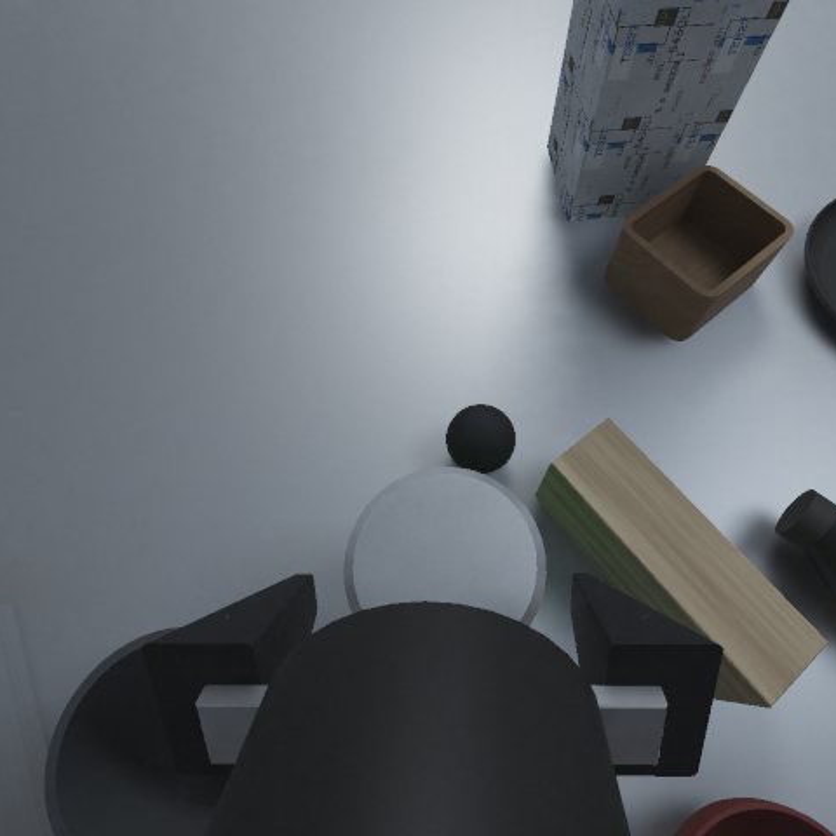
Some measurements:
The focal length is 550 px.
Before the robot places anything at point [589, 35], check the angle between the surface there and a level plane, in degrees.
90
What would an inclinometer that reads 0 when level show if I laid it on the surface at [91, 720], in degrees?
84
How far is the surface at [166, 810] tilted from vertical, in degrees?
10
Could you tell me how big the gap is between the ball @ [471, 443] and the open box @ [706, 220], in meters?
0.13
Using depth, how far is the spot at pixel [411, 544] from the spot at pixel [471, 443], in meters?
0.10
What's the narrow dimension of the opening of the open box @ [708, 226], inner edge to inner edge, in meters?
0.07
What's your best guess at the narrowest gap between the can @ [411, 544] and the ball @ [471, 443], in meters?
0.03
